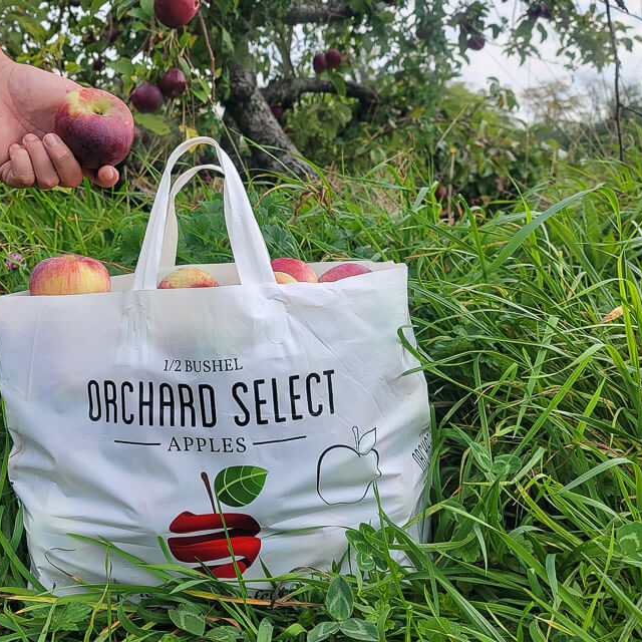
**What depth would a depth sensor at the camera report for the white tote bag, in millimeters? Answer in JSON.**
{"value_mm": 788}

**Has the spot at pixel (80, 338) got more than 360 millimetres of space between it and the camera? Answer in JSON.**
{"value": true}

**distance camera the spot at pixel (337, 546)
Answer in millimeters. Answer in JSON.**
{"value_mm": 806}

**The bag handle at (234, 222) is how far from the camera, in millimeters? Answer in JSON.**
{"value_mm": 828}

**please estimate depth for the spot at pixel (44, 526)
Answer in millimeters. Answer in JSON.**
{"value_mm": 837}

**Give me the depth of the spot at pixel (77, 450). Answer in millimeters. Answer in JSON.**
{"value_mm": 819}

